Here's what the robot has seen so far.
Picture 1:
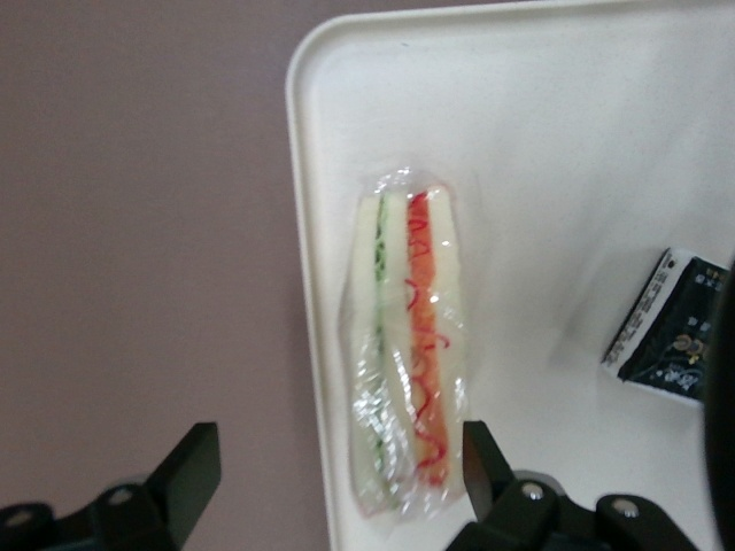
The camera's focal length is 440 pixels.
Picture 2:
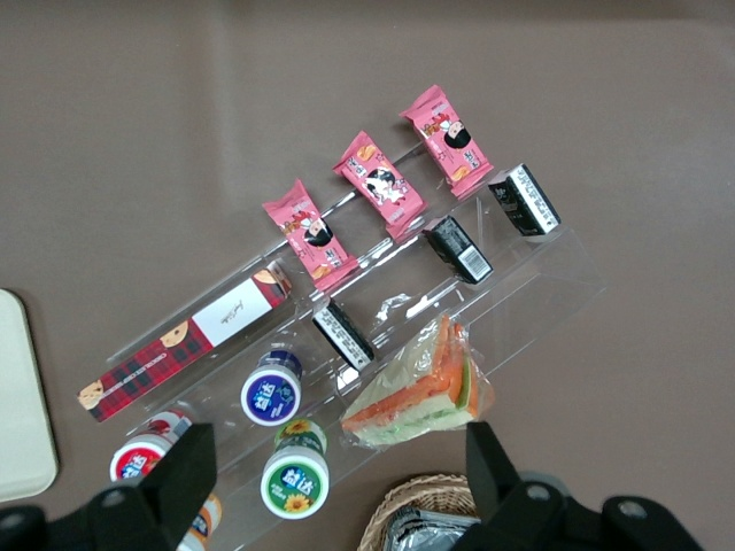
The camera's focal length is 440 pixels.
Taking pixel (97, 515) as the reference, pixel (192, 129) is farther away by 46.0 centimeters.
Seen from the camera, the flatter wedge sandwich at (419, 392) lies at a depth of 35.4 centimeters.
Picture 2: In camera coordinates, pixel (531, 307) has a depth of 60.0 centimeters.
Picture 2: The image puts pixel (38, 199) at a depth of 54.0 centimeters.
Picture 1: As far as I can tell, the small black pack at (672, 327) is 21.7 centimeters from the camera.
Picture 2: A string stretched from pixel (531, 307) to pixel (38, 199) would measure 64.5 centimeters.
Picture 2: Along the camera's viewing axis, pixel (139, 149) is 54.7 centimeters out.
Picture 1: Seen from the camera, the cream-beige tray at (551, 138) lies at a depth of 22.2 centimeters.
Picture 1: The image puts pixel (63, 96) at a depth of 23.8 centimeters.
